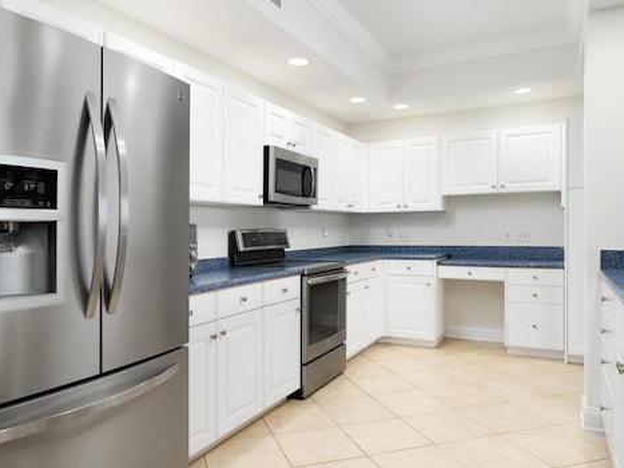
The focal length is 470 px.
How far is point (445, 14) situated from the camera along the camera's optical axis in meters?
3.61

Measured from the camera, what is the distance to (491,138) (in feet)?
15.1

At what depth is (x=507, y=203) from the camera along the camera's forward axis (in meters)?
4.84

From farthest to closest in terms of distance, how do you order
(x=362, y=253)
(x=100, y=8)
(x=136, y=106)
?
(x=362, y=253), (x=100, y=8), (x=136, y=106)

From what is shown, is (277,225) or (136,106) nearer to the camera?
(136,106)

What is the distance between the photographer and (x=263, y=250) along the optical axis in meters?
3.67

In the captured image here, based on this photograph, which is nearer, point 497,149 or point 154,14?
point 154,14

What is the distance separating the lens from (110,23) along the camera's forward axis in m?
2.57

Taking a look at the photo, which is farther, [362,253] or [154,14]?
[362,253]

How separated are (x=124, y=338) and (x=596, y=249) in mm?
2509

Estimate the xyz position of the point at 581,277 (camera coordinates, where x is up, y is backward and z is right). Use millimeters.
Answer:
(-352, -3896, 2172)

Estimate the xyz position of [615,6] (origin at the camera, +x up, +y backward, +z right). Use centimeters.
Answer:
(123, -265, 164)

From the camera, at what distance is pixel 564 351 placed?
411 centimetres

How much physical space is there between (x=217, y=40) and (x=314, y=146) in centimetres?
128

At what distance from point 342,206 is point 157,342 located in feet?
10.1

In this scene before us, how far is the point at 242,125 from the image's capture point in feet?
10.0

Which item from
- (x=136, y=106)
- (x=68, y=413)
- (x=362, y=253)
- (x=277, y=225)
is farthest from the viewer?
(x=362, y=253)

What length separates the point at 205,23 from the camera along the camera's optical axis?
9.05ft

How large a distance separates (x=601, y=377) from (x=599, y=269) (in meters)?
0.61

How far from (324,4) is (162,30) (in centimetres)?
114

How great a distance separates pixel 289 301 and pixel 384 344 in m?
2.05

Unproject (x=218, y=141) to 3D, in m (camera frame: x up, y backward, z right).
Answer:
(0.56, -2.83, -0.56)

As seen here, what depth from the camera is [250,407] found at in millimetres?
2618
